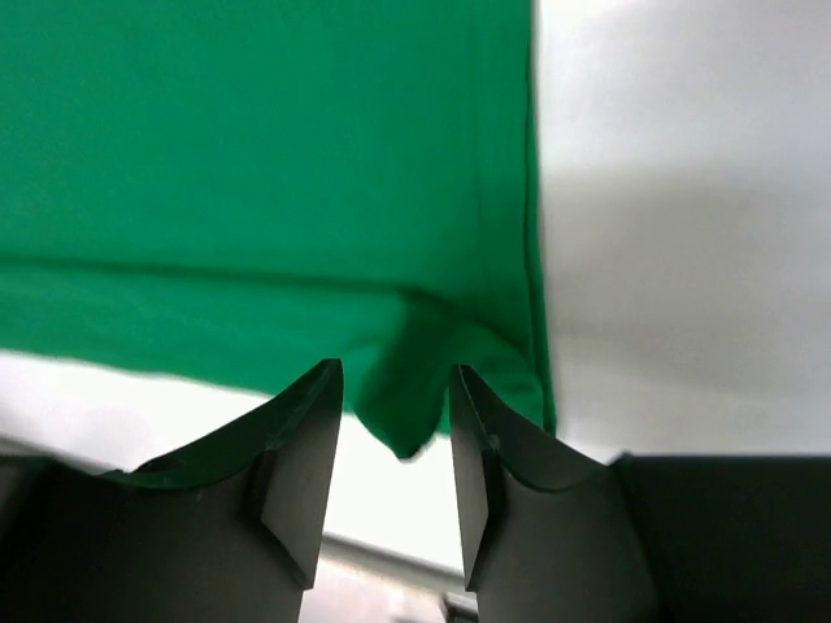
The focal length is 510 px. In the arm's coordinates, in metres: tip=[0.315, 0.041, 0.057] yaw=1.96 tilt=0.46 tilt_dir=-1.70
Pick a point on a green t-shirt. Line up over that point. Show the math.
Green t-shirt: pixel (255, 188)
Going straight down, the gripper lands at: (454, 286)
Error right in the picture: about -0.082 m
Error up in the picture: about 0.023 m
Picture right, in the arm's axes = (cos(yaw), sin(yaw)) = (cos(1.96), sin(1.96)) = (-0.379, 0.925)
Picture up, in the arm's axes = (-sin(yaw), cos(yaw)) = (-0.925, -0.379)
Move = error right * picture right + error up * picture up = -0.082 * (-0.379, 0.925) + 0.023 * (-0.925, -0.379) = (0.010, -0.085) m
Goal = tip + move = (0.315, 0.041) + (0.010, -0.085) = (0.325, -0.044) m
Length of the move = sqrt(0.010^2 + (-0.085)^2) = 0.086 m
Lined up before moving (within 0.02 m)? 0.086 >= 0.02, so no
